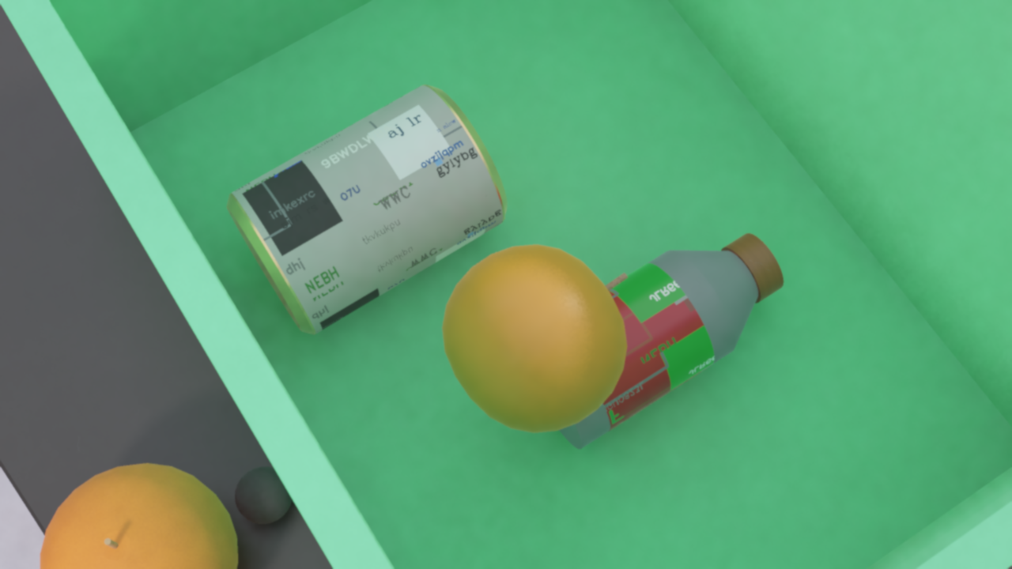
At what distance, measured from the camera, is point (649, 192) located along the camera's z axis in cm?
62.9

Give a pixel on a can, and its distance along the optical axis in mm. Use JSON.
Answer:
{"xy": [370, 207], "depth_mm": 549}

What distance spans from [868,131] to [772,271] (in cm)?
7.4

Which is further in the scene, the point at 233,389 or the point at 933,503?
the point at 933,503

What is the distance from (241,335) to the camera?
376 mm

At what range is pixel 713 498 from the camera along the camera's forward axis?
0.576m

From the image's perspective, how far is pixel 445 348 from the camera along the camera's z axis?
0.500m

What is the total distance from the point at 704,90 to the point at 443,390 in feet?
0.674

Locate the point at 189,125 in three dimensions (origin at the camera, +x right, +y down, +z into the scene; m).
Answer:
(-0.160, -0.081, 0.643)

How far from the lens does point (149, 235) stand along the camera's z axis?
0.387 m

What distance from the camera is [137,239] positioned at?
24.59 inches

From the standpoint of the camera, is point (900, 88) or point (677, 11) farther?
point (677, 11)

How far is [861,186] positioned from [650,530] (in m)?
0.187

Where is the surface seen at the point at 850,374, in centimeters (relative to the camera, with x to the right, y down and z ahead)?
(16.2, 4.2, 59.6)

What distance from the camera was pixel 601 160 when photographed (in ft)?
2.084

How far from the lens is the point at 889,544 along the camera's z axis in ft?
1.864

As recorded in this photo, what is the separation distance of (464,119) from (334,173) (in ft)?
0.204

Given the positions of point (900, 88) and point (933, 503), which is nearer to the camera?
point (900, 88)
